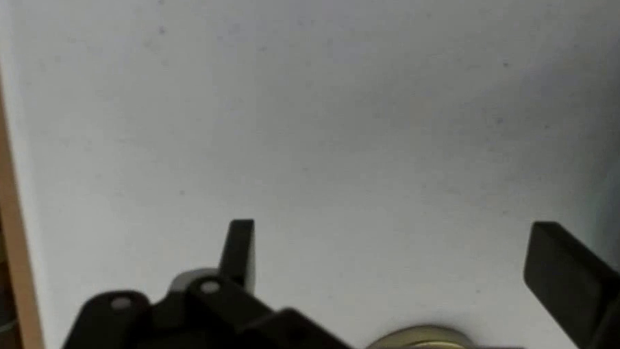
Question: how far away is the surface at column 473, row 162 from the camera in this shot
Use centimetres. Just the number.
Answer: 19.3

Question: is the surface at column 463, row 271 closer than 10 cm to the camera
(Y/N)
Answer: N

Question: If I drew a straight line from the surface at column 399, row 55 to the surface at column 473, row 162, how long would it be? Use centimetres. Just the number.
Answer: 5.4

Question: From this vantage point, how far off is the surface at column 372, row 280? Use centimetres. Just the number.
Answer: 21.3

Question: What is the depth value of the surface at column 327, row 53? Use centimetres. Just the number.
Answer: 16.6

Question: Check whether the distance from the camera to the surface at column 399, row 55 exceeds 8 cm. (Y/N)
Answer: Y

